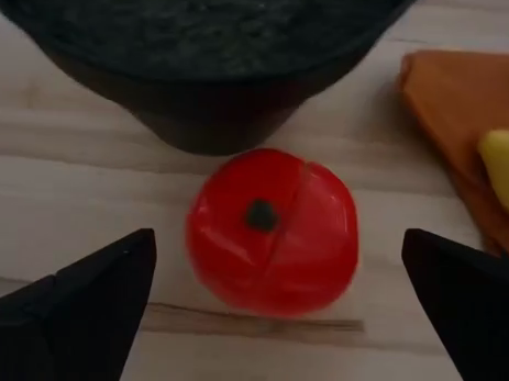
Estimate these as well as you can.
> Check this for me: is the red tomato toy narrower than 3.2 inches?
Yep.
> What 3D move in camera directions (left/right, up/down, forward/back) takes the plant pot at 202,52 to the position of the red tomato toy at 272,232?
0.7 inches to the right, then 1.9 inches down, then 0.7 inches forward.
